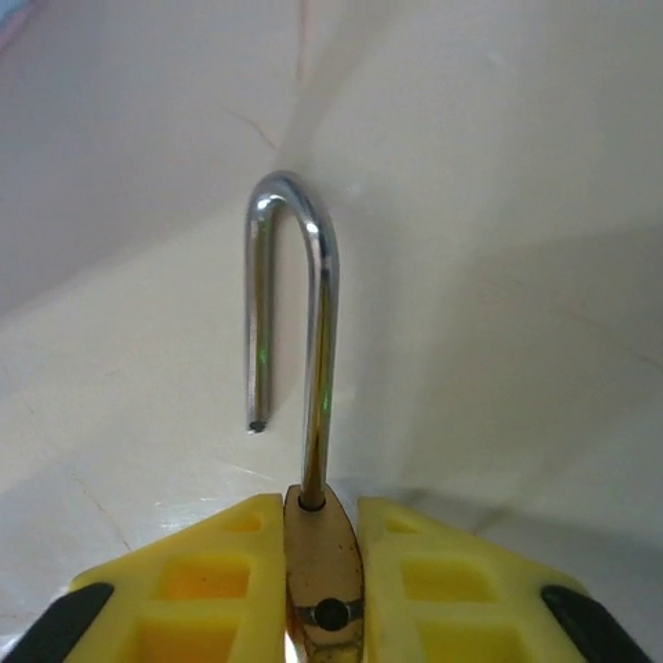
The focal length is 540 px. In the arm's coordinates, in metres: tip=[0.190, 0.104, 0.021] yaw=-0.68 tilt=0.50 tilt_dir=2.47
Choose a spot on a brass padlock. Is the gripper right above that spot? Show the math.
Brass padlock: pixel (322, 587)
Spot straight below the gripper: (361, 477)
Offset right in the picture ≈ 0.007 m (measured parallel to the ground, though from here the point appears left of the landing spot)
Offset up in the picture ≈ 0.003 m
Picture right, in the arm's axes = (cos(yaw), sin(yaw)) = (cos(-0.68), sin(-0.68)) = (0.778, -0.629)
Picture up, in the arm's axes = (-sin(yaw), cos(yaw)) = (0.629, 0.778)
Move = offset right × picture right + offset up × picture up = 0.007 × (0.778, -0.629) + 0.003 × (0.629, 0.778) = (0.007, -0.002) m
Goal = tip + move = (0.190, 0.104) + (0.007, -0.002) = (0.197, 0.102) m
Distance to move = √(0.007² + (-0.002)²) = 0.007 m
Lined up (within 0.02 m)? 0.007 < 0.02, so yes
